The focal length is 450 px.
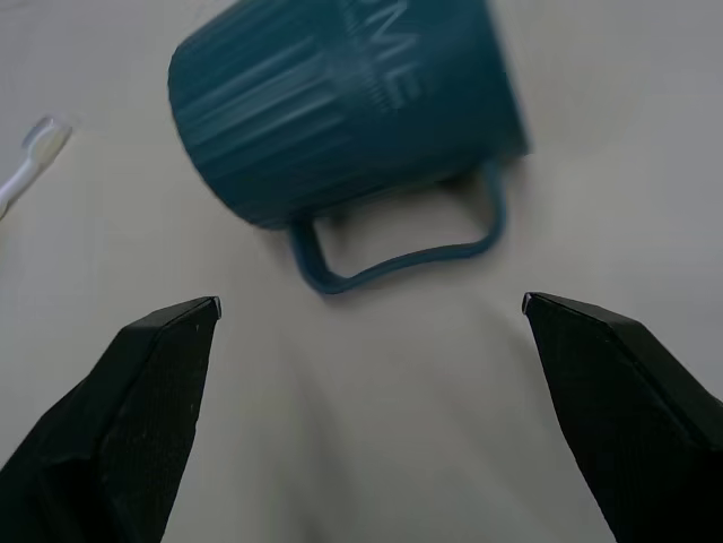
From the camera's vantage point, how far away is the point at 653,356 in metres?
0.067

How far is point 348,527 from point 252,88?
13.8cm

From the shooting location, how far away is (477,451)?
0.127 metres

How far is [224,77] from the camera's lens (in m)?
0.128

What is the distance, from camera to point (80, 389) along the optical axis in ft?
0.206

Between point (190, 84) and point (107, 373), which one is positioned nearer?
point (107, 373)

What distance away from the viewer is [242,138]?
0.131 metres

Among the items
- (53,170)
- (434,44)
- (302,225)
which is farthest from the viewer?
(53,170)

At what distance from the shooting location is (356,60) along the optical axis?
0.374ft

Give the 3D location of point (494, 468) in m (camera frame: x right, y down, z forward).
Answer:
(0.038, 0.054, 0.122)

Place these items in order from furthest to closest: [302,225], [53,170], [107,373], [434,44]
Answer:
1. [53,170]
2. [302,225]
3. [434,44]
4. [107,373]

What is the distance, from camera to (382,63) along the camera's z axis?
11.3 centimetres

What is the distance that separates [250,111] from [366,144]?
0.035 metres

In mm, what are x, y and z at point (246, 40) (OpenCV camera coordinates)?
(-31, -66, 126)

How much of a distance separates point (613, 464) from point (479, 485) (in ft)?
0.199

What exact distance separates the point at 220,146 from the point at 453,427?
11.0 centimetres

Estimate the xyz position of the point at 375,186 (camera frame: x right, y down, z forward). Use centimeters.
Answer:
(0.6, -2.6, 13.6)

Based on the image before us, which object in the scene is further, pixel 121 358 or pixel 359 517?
pixel 359 517

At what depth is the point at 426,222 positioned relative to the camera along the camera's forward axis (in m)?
0.156

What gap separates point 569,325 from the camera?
8.4 cm

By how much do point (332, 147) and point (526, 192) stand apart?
64 mm
